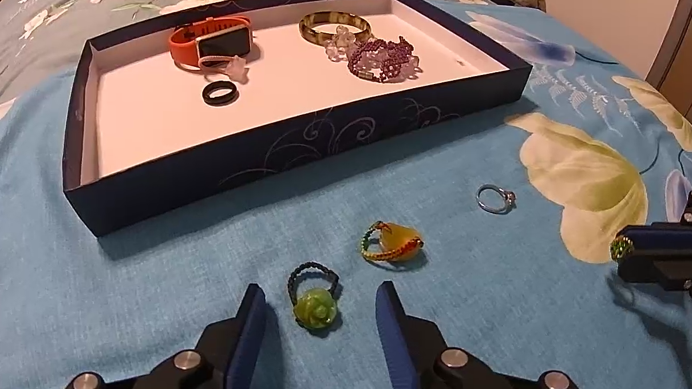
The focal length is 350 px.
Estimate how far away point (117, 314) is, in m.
0.12
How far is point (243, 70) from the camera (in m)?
0.23
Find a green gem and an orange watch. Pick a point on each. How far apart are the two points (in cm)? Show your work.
Green gem: at (316, 308), depth ≈ 12.0 cm
Orange watch: at (221, 39), depth ≈ 22.4 cm
Gap across the image ≈ 16.7 cm
Depth gap = 22.4 - 12.0 = 10.4 cm
Distance = √(gap across the image² + depth gap²) = √(16.7² + 10.4²) = 19.7 cm
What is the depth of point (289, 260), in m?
0.14
